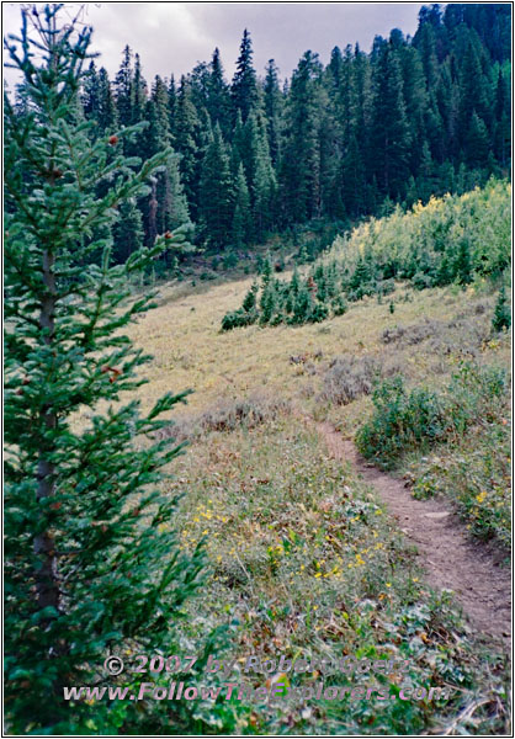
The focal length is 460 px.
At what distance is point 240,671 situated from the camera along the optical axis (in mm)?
3453

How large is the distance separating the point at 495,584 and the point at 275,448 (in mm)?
4087

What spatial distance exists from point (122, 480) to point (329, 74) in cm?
7452

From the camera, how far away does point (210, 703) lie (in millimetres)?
2807

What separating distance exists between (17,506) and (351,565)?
9.96 ft

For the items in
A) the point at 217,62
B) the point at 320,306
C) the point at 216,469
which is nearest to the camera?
the point at 216,469

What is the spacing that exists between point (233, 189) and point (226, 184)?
1230 millimetres

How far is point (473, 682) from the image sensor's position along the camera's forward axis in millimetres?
3098

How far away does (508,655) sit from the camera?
3.25 m

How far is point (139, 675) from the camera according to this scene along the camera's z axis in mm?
2980

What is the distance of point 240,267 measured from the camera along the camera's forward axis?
4212 centimetres

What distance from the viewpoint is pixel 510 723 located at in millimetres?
2805

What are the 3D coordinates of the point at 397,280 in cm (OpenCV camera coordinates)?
(618, -395, 2041)

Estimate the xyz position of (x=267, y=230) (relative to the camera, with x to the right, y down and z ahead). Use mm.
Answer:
(1132, -14986, 49938)

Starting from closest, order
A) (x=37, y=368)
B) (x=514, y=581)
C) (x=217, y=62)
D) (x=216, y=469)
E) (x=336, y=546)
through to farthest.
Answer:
(x=37, y=368) < (x=514, y=581) < (x=336, y=546) < (x=216, y=469) < (x=217, y=62)

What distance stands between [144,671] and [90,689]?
331mm

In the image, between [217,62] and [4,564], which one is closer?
[4,564]

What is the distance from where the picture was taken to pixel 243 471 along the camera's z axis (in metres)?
7.05

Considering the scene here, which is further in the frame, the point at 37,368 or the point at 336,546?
the point at 336,546

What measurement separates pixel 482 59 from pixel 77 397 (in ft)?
264

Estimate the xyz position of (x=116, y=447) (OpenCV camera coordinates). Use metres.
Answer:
(-0.91, 0.50, 2.97)

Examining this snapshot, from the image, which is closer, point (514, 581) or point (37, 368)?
point (37, 368)

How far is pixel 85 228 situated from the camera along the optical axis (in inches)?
118
